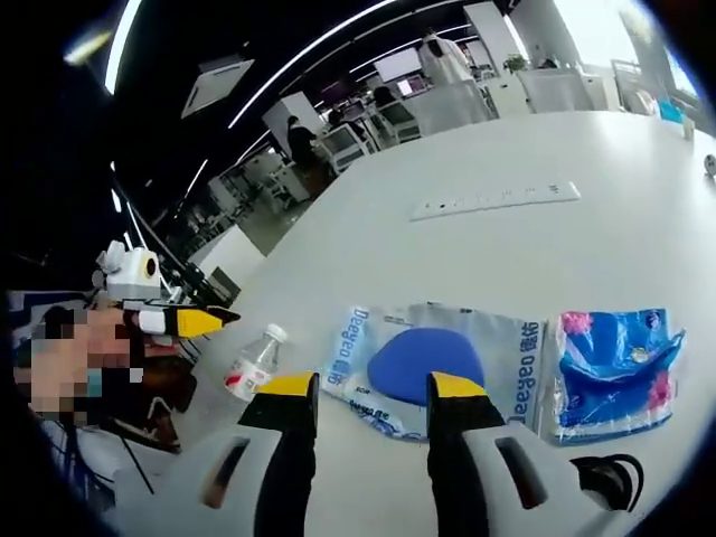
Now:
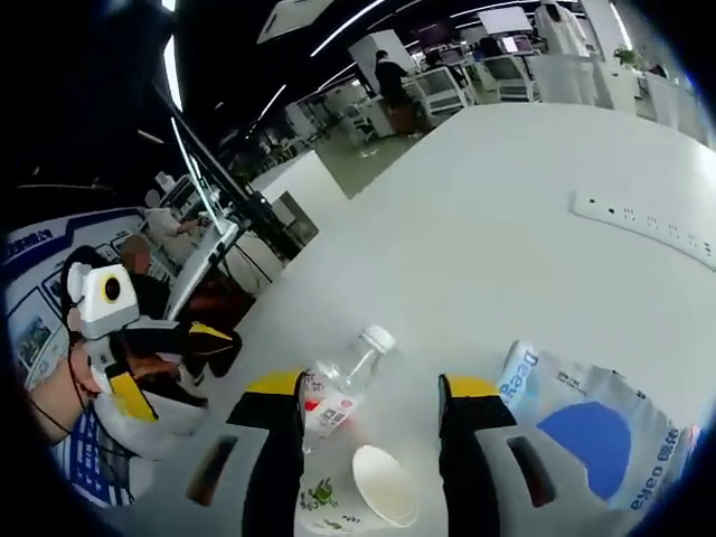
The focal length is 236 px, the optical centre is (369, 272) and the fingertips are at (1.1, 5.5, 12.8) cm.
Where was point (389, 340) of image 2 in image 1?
[282, 332]
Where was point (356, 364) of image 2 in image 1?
[263, 350]
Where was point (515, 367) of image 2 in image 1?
[349, 320]
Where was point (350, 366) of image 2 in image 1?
[259, 351]
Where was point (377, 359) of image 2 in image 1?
[277, 347]
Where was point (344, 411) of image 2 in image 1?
[259, 382]
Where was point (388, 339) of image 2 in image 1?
[281, 331]
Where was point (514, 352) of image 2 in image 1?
[348, 313]
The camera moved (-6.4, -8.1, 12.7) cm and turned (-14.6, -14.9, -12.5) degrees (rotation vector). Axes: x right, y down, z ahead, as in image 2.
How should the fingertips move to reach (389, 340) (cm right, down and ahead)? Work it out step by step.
Same point in image 1: (282, 332)
Lens distortion: small
With the camera's turn undone = (282, 332) rotated by (14.6, 14.9, 12.5) degrees = (344, 257)
Shift in y = 257 - 340 = -83 px
Pixels from centre = 257 - 272 = -15 px
Depth = (focal length * move down - pixels from centre * move ahead) / shift = (236 * (-8.1) - (-15) * 12.7) / (-83) = (-1911.6 - (-190.5)) / (-83) = -1721.1 / (-83) = 20.7 cm
Right of the camera: about 1.8 cm
Down from the camera: about 6.2 cm
Offset = (right, down, depth) - fingertips = (1.8, 6.2, 20.7) - (1.1, 5.5, 12.8) = (0.7, 0.7, 7.9) cm
If I closed now, would that point be between the fingertips? no
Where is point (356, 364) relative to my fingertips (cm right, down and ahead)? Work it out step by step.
Same point in image 1: (263, 350)
Lens distortion: large, but it has little effect on this depth
With the camera's turn undone = (263, 350) rotated by (14.6, 14.9, 12.5) degrees = (326, 268)
Shift in y = 268 - 364 = -96 px
Pixels from centre = 268 - 272 = -4 px
Depth = (focal length * move down - pixels from centre * move ahead) / shift = (236 * (-8.1) - (-4) * 12.7) / (-96) = (-1911.6 - (-50.8)) / (-96) = -1860.8 / (-96) = 19.4 cm
Right of the camera: about -1.2 cm
Down from the camera: about 8.0 cm
Offset = (right, down, depth) - fingertips = (-1.2, 8.0, 19.4) - (1.1, 5.5, 12.8) = (-2.3, 2.5, 6.6) cm
If I closed now, would that point be between the fingertips? no
